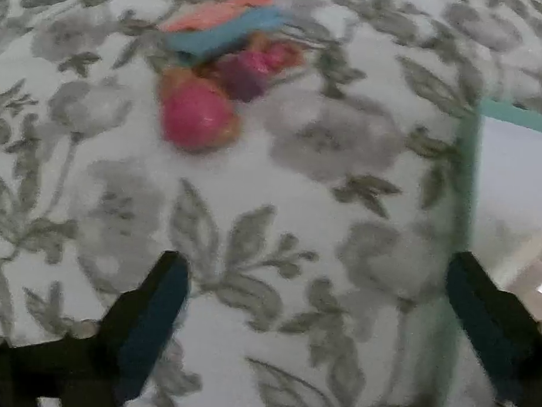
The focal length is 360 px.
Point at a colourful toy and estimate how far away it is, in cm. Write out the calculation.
Location: (197, 117)
Edges: (198, 76), (201, 150)
Span in the image = sqrt((201 - 198)^2 + (150 - 76)^2) = 74 px
Real span: about 3.8 cm
Depth = focal length * real span / span in the image = 360 * 3.8 / 74 = 18.5 cm
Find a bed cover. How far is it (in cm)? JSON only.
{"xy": [15, 185], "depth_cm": 17.5}
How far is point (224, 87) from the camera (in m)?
0.190
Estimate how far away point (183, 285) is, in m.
0.100
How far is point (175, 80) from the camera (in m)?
0.174
